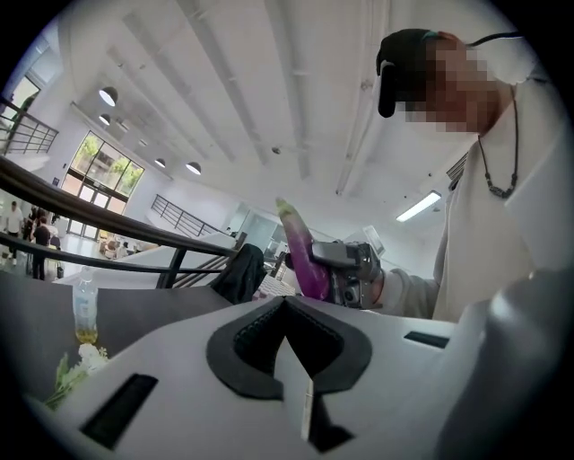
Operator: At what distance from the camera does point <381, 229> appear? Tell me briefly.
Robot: The z-distance from the camera to point <381, 229> is 10.5 ft.
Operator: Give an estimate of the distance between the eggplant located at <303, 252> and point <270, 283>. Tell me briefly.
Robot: The direct distance between the eggplant located at <303, 252> and point <270, 283> works out to 6.1 ft.
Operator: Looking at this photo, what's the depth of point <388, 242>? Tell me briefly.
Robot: Point <388, 242> is at a depth of 10.1 ft.
